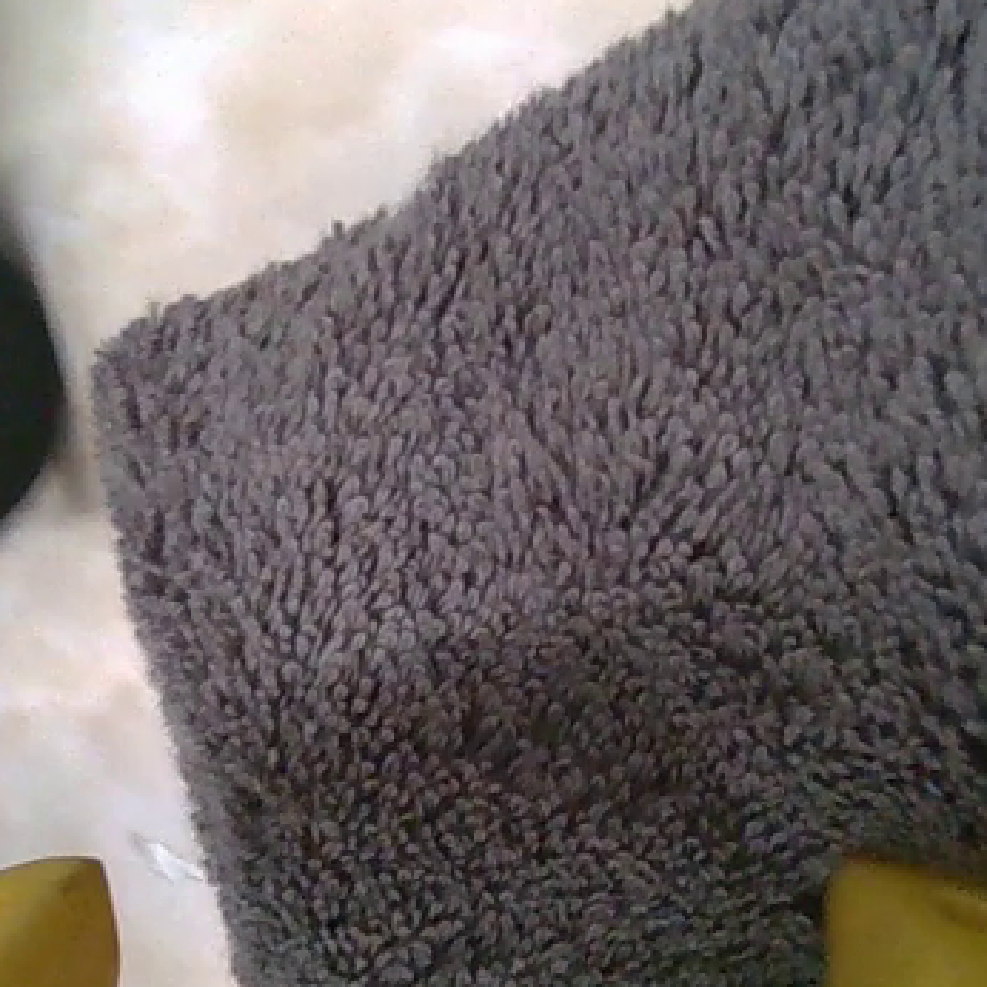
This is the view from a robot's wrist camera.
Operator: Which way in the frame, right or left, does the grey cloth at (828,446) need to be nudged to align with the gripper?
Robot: Left
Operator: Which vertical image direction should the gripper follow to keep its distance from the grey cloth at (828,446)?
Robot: Down
